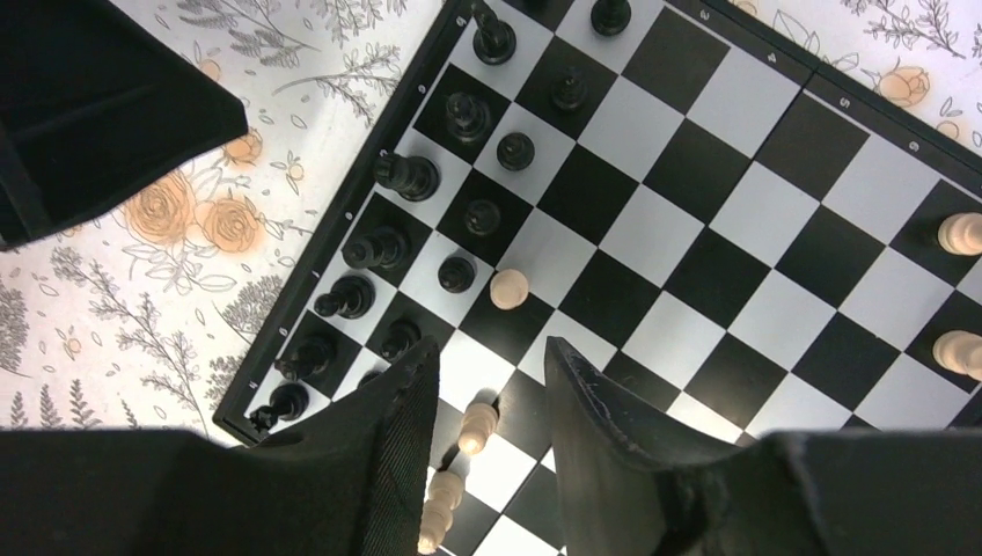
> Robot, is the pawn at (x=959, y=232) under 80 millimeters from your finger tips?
no
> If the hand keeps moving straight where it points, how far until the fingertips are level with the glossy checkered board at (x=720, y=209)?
73 millimeters
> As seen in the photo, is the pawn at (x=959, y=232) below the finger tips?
no
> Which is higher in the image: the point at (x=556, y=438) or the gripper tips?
the gripper tips
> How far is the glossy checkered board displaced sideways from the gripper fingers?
93 millimeters right
